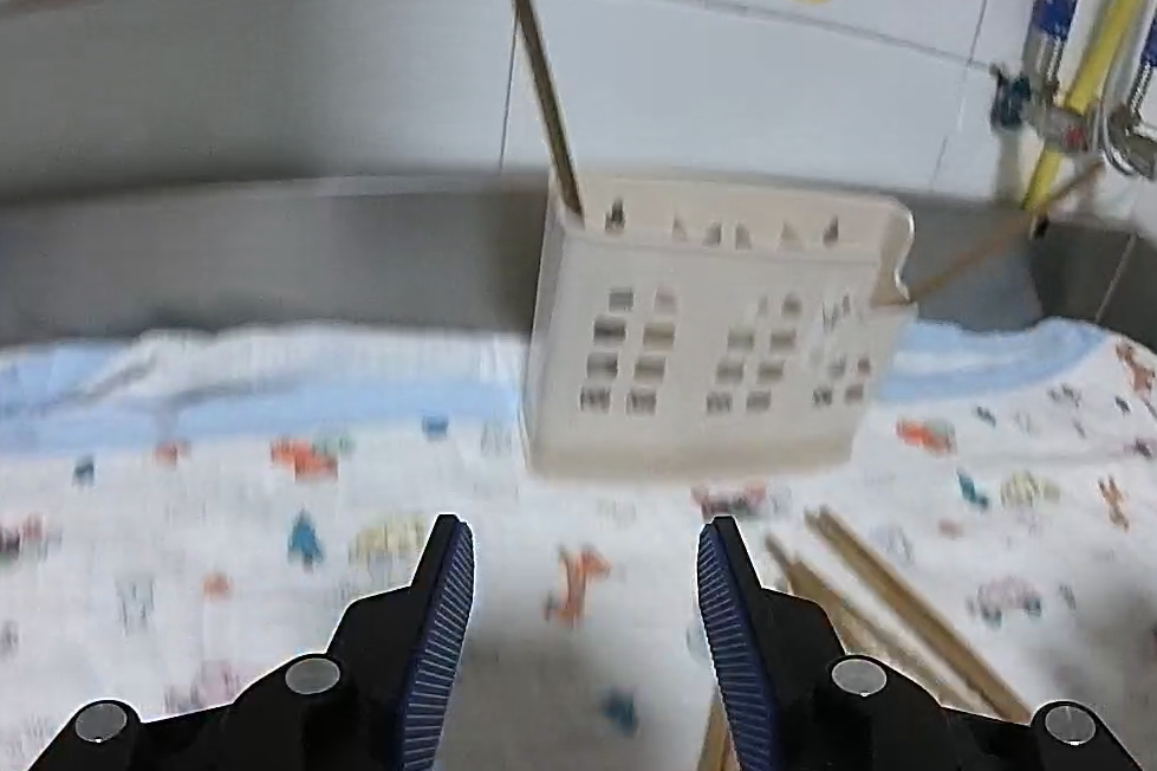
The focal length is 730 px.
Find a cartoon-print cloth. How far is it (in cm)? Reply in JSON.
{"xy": [1065, 518], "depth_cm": 38.9}
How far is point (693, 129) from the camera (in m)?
0.43
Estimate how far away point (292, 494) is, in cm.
33.0
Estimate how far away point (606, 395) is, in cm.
34.2
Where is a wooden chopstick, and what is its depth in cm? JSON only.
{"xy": [836, 535], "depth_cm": 35.6}
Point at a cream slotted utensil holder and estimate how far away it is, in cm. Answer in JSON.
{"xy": [717, 326], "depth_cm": 32.4}
